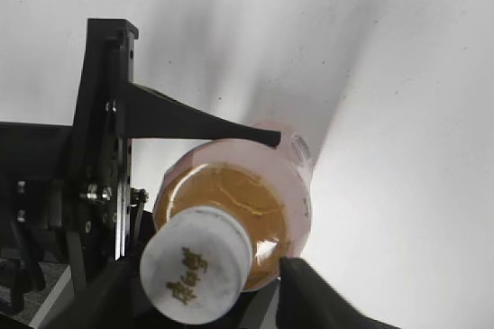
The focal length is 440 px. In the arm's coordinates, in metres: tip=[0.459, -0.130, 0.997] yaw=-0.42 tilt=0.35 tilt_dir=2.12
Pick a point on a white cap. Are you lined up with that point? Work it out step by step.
White cap: pixel (195, 263)
Going straight down, the gripper lands at: (206, 292)
Error right in the image ≈ -0.002 m
Error up in the image ≈ 0.008 m
Image right, in the arm's axes = (cos(yaw), sin(yaw)) = (cos(-0.42), sin(-0.42)) = (0.913, -0.408)
Image up, in the arm's axes = (-sin(yaw), cos(yaw)) = (0.408, 0.913)
Move = error right × image right + error up × image up = -0.002 × (0.913, -0.408) + 0.008 × (0.408, 0.913) = (0.001, 0.008) m
Goal = tip + move = (0.459, -0.130) + (0.001, 0.008) = (0.460, -0.122) m
Distance to move = √(0.001² + 0.008²) = 0.008 m
Lined up (within 0.02 m)? 0.008 < 0.02, so yes
